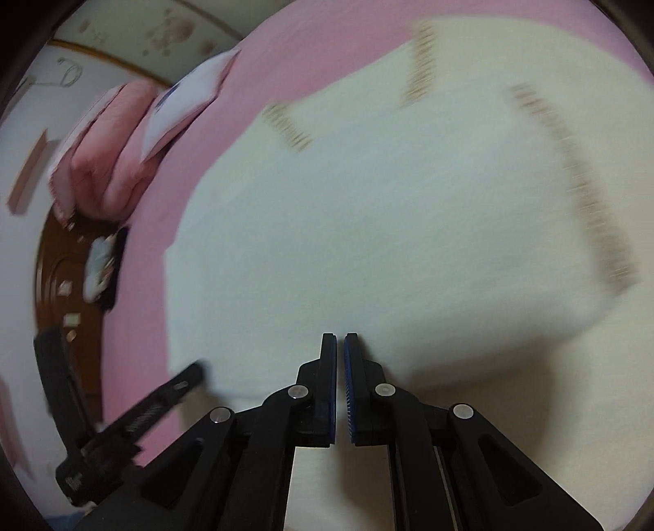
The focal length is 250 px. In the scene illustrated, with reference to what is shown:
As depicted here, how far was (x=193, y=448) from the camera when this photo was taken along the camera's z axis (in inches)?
2.19

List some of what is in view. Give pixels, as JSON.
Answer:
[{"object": "dark wooden headboard", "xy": [53, 266]}, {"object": "white cushion", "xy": [188, 98]}, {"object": "garment", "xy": [388, 204]}]

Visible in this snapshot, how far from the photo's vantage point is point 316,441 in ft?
0.224

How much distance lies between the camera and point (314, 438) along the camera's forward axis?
0.068 metres
